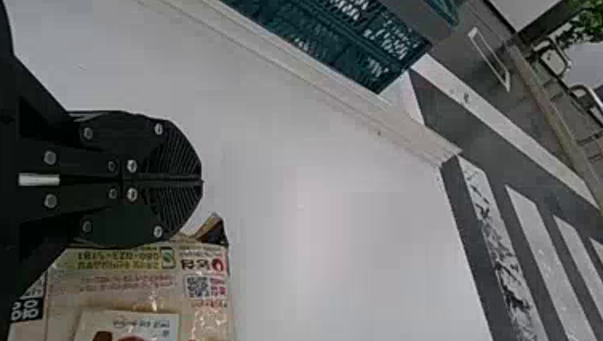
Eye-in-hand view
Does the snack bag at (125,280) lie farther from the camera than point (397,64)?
No.
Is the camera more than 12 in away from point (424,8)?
Yes.
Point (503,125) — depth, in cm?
400.8 cm.
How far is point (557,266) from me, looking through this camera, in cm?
284.4 cm.
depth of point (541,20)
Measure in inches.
329.2 in.
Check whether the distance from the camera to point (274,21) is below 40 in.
Yes.
